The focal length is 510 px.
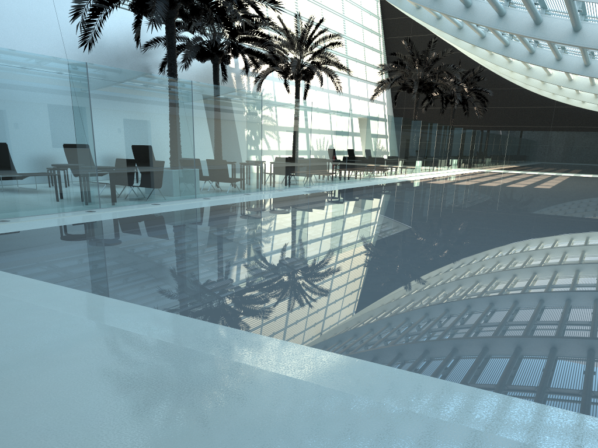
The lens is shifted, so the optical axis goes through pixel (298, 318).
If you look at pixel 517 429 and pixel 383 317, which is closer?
pixel 517 429

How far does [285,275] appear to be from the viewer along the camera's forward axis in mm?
5684

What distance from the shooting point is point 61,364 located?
317cm

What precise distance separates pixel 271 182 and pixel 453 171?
21137 mm

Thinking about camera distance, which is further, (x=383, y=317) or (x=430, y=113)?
(x=430, y=113)

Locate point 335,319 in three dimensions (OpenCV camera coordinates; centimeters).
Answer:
(31, 1, 427)

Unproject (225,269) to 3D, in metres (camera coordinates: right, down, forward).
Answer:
(-0.85, -0.57, 5.86)

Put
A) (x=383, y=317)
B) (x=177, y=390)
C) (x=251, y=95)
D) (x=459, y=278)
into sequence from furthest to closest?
(x=251, y=95), (x=459, y=278), (x=383, y=317), (x=177, y=390)

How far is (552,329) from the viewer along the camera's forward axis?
4.20 meters

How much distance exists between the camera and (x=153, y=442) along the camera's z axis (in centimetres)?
238

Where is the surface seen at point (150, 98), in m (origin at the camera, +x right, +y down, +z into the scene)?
(-3.12, -4.65, 10.74)

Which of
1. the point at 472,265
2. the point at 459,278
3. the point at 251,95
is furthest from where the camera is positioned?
the point at 251,95

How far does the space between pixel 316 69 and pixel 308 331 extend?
21.1 meters

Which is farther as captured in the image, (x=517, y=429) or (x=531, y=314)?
(x=531, y=314)

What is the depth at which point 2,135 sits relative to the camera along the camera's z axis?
8.29 m

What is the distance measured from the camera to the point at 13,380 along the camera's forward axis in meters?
2.94

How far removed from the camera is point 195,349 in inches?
138

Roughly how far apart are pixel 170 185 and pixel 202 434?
1022 cm

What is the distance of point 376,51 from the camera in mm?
37353

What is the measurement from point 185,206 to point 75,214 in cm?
250

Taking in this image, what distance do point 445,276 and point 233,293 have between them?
2.49 metres

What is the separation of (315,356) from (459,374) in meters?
0.96

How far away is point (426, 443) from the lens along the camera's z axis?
2.44 m
